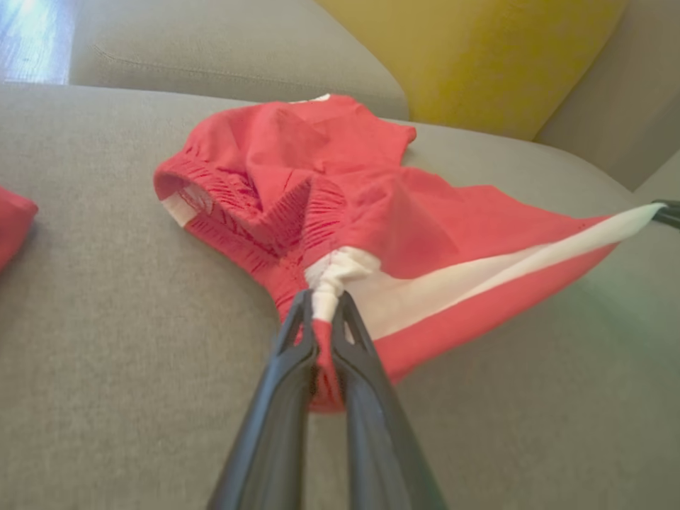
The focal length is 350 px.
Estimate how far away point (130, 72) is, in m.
0.444
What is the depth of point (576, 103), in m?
0.716
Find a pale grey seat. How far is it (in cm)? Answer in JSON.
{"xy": [253, 50], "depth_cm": 52.2}
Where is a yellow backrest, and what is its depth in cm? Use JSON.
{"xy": [486, 59], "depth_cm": 58.9}
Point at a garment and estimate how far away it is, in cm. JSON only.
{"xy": [285, 185], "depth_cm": 17.5}
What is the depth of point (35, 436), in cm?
12.8
